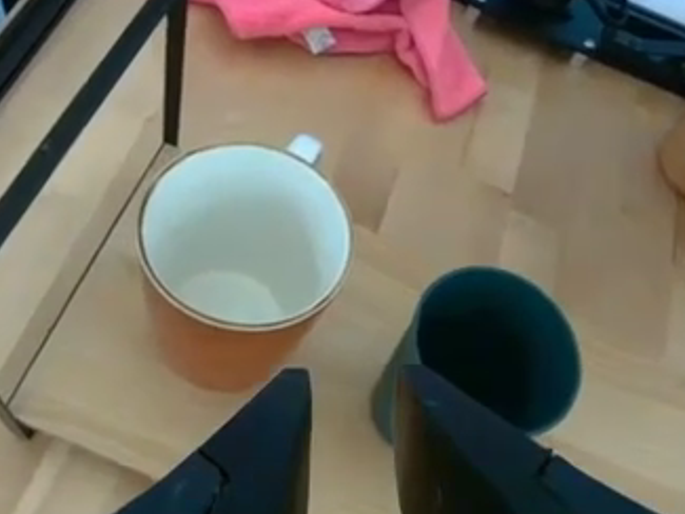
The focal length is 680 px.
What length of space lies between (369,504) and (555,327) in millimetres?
139

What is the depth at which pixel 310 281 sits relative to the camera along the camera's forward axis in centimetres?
29.1

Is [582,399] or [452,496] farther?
[582,399]

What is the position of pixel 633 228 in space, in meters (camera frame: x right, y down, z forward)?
(0.236, -0.023, 0.576)

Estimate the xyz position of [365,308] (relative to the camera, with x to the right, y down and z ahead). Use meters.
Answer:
(0.014, 0.032, 0.427)

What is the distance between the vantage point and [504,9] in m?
0.63

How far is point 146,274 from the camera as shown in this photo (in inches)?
10.76

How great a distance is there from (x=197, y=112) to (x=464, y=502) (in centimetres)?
48.3

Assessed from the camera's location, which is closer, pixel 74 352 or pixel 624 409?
pixel 74 352

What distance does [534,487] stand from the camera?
6.7 centimetres

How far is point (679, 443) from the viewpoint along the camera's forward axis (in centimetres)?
44.4

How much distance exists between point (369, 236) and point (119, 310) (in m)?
0.17

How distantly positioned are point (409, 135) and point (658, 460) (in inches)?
11.63

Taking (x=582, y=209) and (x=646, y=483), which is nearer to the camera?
(x=646, y=483)

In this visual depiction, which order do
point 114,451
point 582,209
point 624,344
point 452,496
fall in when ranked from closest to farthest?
point 452,496
point 114,451
point 624,344
point 582,209

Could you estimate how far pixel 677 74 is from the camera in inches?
26.03

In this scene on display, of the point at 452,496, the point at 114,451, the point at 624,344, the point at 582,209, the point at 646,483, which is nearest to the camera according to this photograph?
the point at 452,496

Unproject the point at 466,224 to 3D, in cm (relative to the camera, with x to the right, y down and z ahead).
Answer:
(9.4, -2.5, 53.4)

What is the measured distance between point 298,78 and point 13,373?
0.32 m

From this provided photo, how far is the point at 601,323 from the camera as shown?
521 mm

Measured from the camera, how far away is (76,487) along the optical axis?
372 millimetres

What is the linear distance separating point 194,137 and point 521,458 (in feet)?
1.53

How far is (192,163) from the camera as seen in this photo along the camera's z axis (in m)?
0.30
